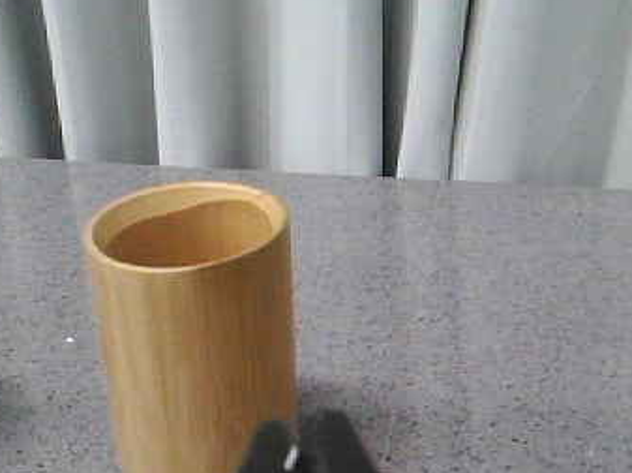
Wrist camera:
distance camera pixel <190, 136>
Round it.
Around 75 centimetres.
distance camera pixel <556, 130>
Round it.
Around 71 centimetres.
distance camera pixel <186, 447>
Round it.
Around 36 centimetres.
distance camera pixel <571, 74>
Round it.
Around 69 centimetres.
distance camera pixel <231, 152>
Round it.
Around 77 centimetres.
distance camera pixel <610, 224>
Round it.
Around 65 centimetres.
